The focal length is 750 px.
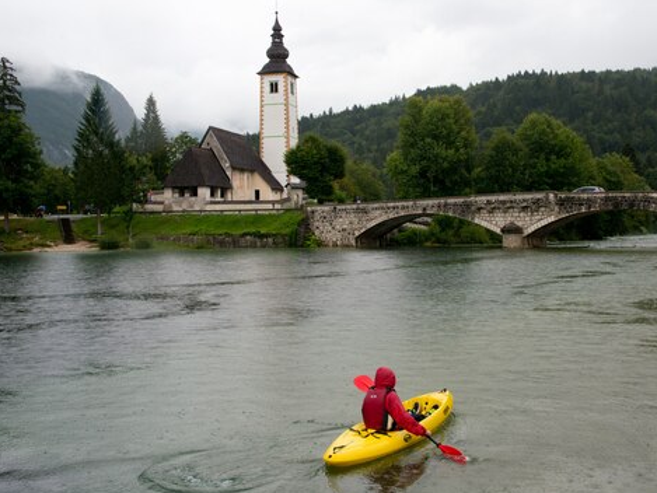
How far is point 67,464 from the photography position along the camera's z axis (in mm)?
11945

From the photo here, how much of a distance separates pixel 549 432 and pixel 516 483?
2.52 meters

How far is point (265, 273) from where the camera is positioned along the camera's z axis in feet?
148

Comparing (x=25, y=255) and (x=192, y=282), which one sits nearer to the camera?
(x=192, y=282)

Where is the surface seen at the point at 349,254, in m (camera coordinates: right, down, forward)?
(1.88, 0.68, 66.06)

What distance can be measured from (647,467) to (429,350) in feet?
31.0

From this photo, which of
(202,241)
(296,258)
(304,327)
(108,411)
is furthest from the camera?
(202,241)

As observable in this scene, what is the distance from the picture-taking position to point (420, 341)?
21705 millimetres

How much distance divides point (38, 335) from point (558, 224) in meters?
52.3

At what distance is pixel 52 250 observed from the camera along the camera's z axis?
2948 inches

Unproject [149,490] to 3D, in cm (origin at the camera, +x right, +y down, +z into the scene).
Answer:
(-254, 348, 1080)

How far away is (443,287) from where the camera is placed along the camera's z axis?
35588mm

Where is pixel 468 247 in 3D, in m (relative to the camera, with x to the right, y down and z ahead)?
(14.33, 0.07, 75.74)

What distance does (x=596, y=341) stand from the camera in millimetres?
20487

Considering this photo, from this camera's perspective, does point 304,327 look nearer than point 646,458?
No

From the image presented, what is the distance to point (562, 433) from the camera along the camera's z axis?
1265 centimetres

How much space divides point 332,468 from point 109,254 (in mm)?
61626

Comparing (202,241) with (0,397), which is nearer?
(0,397)

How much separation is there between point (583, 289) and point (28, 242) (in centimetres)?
6031

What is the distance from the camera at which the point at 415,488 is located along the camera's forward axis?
1064 centimetres

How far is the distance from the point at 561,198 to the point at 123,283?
39380mm

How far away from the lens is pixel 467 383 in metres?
16.3

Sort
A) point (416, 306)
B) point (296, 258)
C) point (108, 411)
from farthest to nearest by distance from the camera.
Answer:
point (296, 258)
point (416, 306)
point (108, 411)
